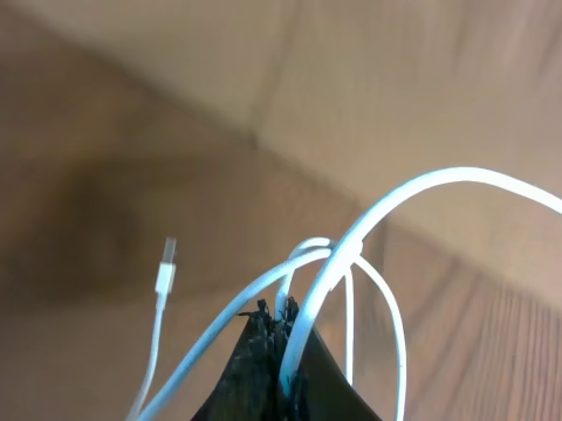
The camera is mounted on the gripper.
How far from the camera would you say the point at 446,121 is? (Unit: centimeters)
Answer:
About 21.0 centimeters from the camera.
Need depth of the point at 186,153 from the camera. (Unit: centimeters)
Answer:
Roughly 27.0 centimeters.
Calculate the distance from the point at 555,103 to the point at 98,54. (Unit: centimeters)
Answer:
About 29.0 centimeters, straight-line.
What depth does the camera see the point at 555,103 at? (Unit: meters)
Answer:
That's 0.183 meters.
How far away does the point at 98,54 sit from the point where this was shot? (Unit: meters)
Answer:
Looks like 0.277 meters.
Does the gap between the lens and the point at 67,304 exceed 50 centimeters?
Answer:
no
